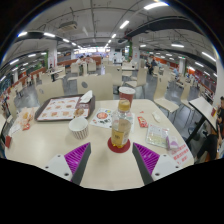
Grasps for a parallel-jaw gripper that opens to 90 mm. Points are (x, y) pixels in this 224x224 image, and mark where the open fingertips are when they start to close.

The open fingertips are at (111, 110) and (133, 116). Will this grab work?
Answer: Yes

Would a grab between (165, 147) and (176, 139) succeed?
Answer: Yes

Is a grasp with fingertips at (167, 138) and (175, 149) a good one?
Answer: No

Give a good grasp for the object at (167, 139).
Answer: [[164, 145], [179, 149]]

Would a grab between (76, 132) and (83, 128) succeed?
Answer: No

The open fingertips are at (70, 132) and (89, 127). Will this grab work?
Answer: Yes

